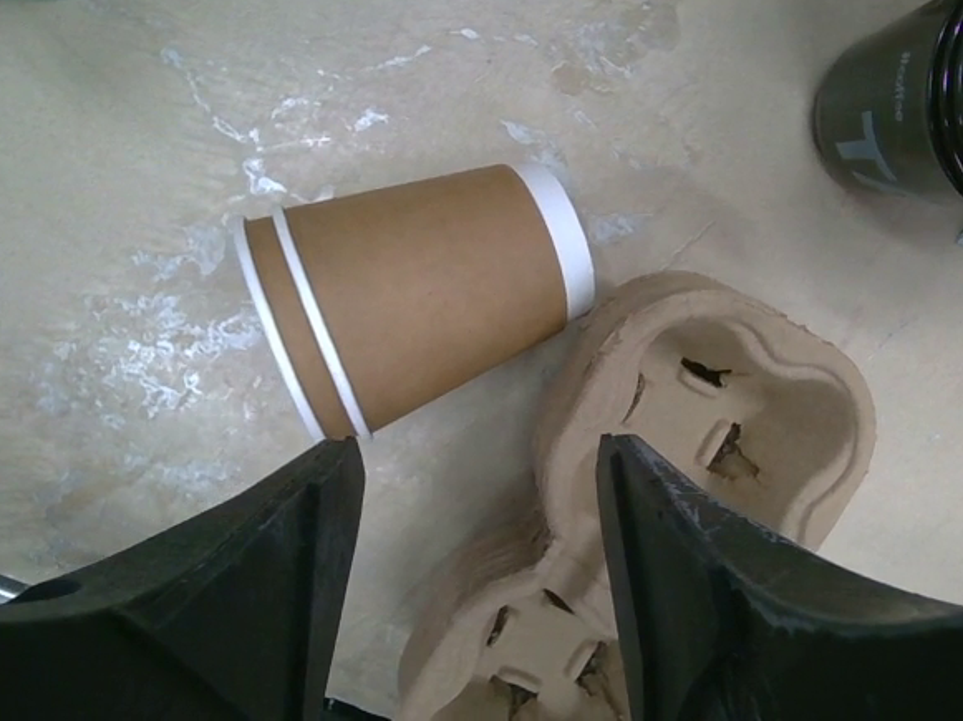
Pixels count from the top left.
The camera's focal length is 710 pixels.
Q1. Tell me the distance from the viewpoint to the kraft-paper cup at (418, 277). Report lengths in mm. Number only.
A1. 220

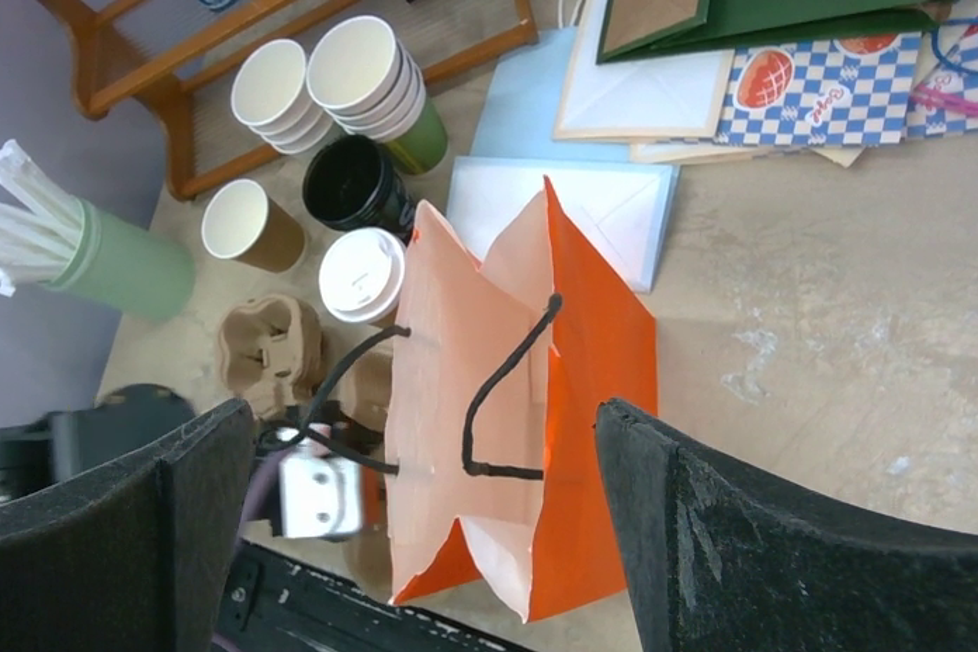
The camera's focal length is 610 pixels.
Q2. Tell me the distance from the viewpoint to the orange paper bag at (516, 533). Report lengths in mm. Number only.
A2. 270

